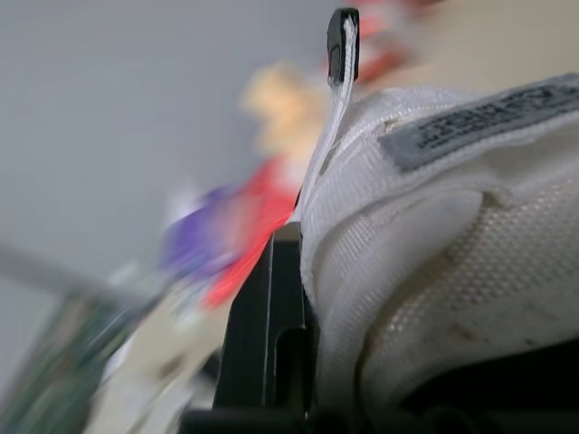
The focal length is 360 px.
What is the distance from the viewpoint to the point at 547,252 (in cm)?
5.4

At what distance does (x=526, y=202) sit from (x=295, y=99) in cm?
35.7

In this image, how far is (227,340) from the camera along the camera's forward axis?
6.2 centimetres

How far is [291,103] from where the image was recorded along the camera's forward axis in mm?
379

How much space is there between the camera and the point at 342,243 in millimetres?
59

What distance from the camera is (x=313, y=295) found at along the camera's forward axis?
0.06 m

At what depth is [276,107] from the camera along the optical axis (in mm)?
366

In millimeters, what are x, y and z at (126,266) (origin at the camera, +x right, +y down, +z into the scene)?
(-408, 118, 867)

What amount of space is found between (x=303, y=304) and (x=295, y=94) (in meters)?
0.37

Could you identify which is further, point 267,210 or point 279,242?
point 267,210

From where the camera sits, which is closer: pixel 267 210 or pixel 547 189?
pixel 547 189

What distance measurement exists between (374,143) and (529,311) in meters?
0.04

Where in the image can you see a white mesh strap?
[433, 235]

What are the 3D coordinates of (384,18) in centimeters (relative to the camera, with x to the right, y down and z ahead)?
(9.4, -20.2, 35.2)

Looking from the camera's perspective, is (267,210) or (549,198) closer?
(549,198)

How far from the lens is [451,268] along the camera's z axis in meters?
0.06

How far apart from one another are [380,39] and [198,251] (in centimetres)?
30.5

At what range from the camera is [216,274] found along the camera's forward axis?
0.43 m
